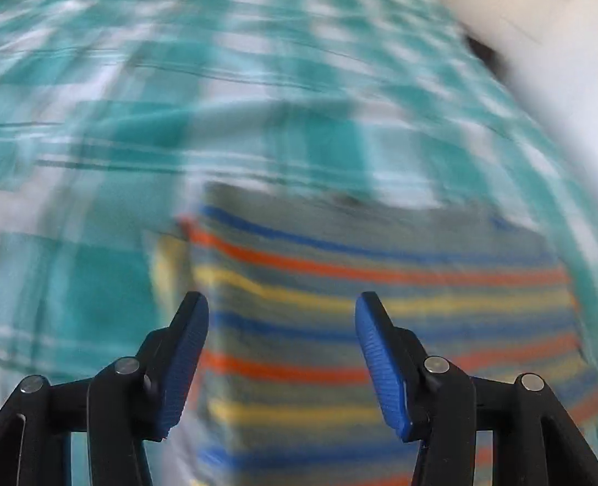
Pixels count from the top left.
[request] Estimate how far from the lens the point at x=255, y=469 is.
A. 8.0 cm
B. 14.6 cm
[reply] B.
[request] I need to know: is the point at x=276, y=279 nearer the camera than the point at x=570, y=222 is?
A. No
B. Yes
[reply] B.
[request] How far away does the small striped knit garment at x=303, y=347 sit from the point where this was shot?
A. 12.1 cm
B. 19.4 cm
C. 30.9 cm
[reply] B.
[request] How far apart, point to point, are the small striped knit garment at x=303, y=347 and the teal plaid bedspread at x=76, y=133?
A. 11.1 cm
B. 24.2 cm
C. 5.1 cm
D. 2.4 cm
[reply] B.
[request] Which one's nearer, the teal plaid bedspread at x=76, y=133 or the point at x=253, y=48?
A. the teal plaid bedspread at x=76, y=133
B. the point at x=253, y=48
[reply] A.
[request] What's the distance to the point at x=501, y=198 from the camera position?
A. 57.1 cm
B. 34.6 cm
[reply] B.
[request] how far past the point at x=358, y=415 is the point at x=419, y=60, depth-wise
A. 26.9 cm
B. 41.6 cm
C. 99.4 cm
D. 64.3 cm
[reply] B.
